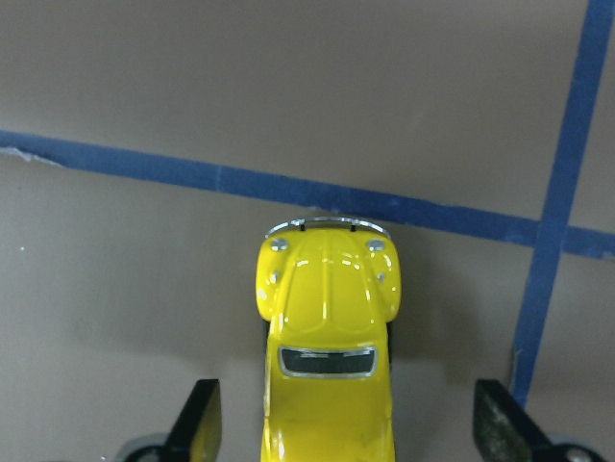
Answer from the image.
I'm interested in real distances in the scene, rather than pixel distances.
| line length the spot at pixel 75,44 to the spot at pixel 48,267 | 0.083 metres |
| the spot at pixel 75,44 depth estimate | 0.160 metres |
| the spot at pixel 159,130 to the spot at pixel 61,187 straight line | 0.043 metres |
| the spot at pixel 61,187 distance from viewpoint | 0.166 metres |
